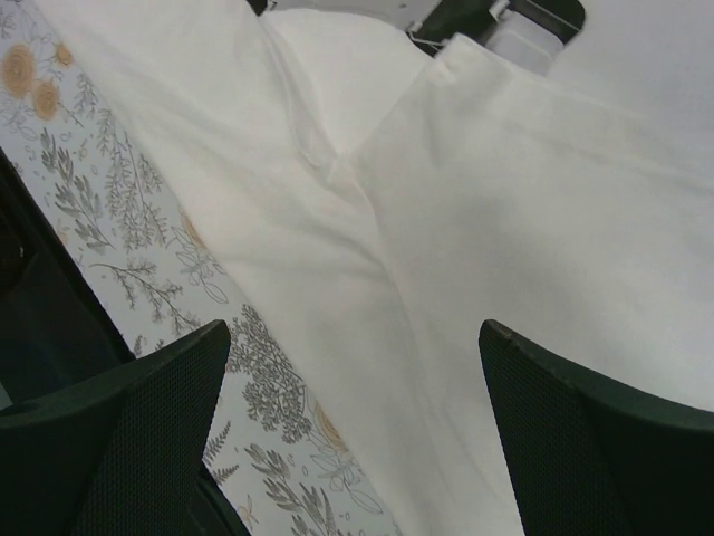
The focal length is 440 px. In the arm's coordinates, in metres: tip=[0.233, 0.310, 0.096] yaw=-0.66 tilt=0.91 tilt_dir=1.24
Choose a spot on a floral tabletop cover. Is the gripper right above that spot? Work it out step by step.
Floral tabletop cover: pixel (145, 257)
Going straight down, the gripper lands at: (416, 306)
Error right in the image ~ -0.187 m
Error up in the image ~ 0.026 m
Image right, in the arm's axes = (cos(yaw), sin(yaw)) = (cos(-0.66), sin(-0.66)) = (0.790, -0.613)
Image up, in the arm's axes = (-sin(yaw), cos(yaw)) = (0.613, 0.790)
Move = error right * image right + error up * image up = -0.187 * (0.790, -0.613) + 0.026 * (0.613, 0.790) = (-0.132, 0.135) m
New position = tip + move = (0.233, 0.310) + (-0.132, 0.135) = (0.101, 0.445) m
Distance to move = sqrt((-0.132)**2 + 0.135**2) = 0.189 m
Lined up (within 0.02 m)? 0.189 >= 0.02, so no
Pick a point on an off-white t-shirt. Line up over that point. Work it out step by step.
Off-white t-shirt: pixel (502, 223)
Going straight down, the gripper lands at: (416, 306)
Error right in the image ~ 0.042 m
Error up in the image ~ 0.041 m
Image right, in the arm's axes = (cos(yaw), sin(yaw)) = (cos(-0.66), sin(-0.66)) = (0.790, -0.613)
Image up, in the arm's axes = (-sin(yaw), cos(yaw)) = (0.613, 0.790)
Move = error right * image right + error up * image up = 0.042 * (0.790, -0.613) + 0.041 * (0.613, 0.790) = (0.058, 0.007) m
New position = tip + move = (0.233, 0.310) + (0.058, 0.007) = (0.291, 0.317) m
Distance to move = sqrt(0.058**2 + 0.007**2) = 0.058 m
Lined up before moving (within 0.02 m)? 0.058 >= 0.02, so no
